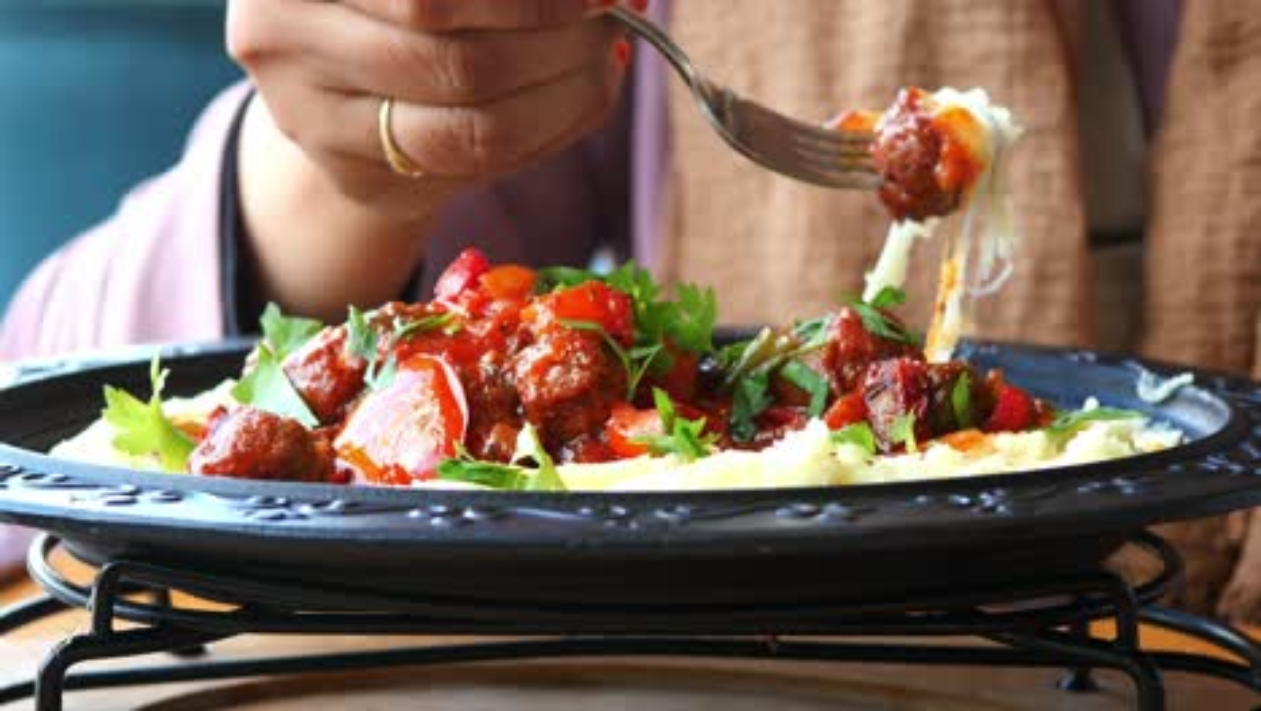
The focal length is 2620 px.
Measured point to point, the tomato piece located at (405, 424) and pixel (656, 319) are 0.070 m apart.
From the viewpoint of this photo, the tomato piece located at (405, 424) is 0.551 m away.
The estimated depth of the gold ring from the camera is 0.637 m.
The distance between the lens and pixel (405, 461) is 0.543 m.
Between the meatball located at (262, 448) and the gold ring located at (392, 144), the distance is 0.145 m.
